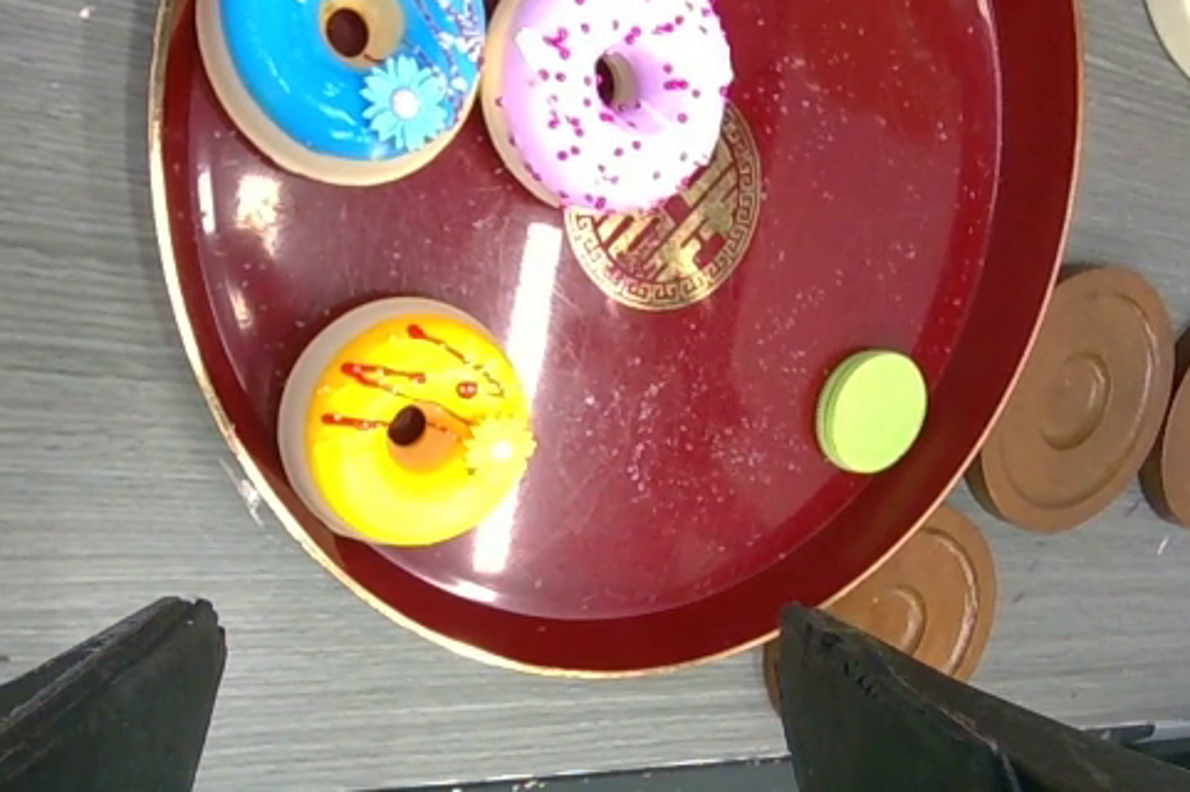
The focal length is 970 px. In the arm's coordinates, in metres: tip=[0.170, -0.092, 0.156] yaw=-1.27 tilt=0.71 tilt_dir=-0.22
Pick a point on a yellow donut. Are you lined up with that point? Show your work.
Yellow donut: at (389, 421)
Going straight down, the gripper lands at: (322, 461)
Offset right in the picture ≈ 0.018 m
Offset up in the picture ≈ 0.009 m
Picture right, in the arm's axes = (cos(yaw), sin(yaw)) = (cos(-1.27), sin(-1.27)) = (0.296, -0.955)
Picture up, in the arm's axes = (-sin(yaw), cos(yaw)) = (0.955, 0.296)
Move = offset right × picture right + offset up × picture up = 0.018 × (0.296, -0.955) + 0.009 × (0.955, 0.296) = (0.014, -0.015) m
Goal = tip + move = (0.170, -0.092) + (0.014, -0.015) = (0.184, -0.107) m
Distance to move = √(0.014² + (-0.015)²) = 0.021 m
Lined up (within 0.02 m)? 0.021 ≥ 0.02, so no
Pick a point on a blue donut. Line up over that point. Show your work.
Blue donut: at (367, 107)
Going straight down, the gripper lands at: (322, 461)
Offset right in the picture ≈ 0.012 m
Offset up in the picture ≈ 0.085 m
Picture right, in the arm's axes = (cos(yaw), sin(yaw)) = (cos(-1.27), sin(-1.27)) = (0.296, -0.955)
Picture up, in the arm's axes = (-sin(yaw), cos(yaw)) = (0.955, 0.296)
Move = offset right × picture right + offset up × picture up = 0.012 × (0.296, -0.955) + 0.085 × (0.955, 0.296) = (0.085, 0.014) m
Goal = tip + move = (0.170, -0.092) + (0.085, 0.014) = (0.255, -0.078) m
Distance to move = √(0.085² + 0.014²) = 0.086 m
Lined up already (within 0.02 m)? 0.086 ≥ 0.02, so no
